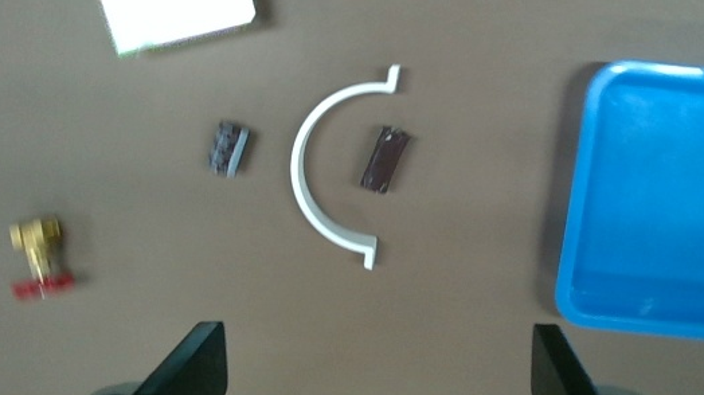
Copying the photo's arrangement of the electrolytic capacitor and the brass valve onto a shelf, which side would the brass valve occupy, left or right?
Left.

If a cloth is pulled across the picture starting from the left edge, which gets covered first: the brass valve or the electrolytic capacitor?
The brass valve.

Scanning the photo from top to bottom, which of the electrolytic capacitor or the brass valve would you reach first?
The electrolytic capacitor.

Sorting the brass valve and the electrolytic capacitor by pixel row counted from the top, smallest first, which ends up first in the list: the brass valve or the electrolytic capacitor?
The electrolytic capacitor.

